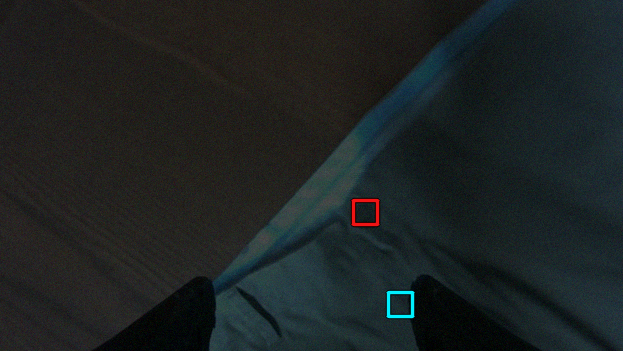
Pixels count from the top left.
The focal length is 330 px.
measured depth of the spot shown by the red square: 26 cm.
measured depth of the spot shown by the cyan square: 25 cm.
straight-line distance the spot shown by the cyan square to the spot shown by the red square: 7 cm.
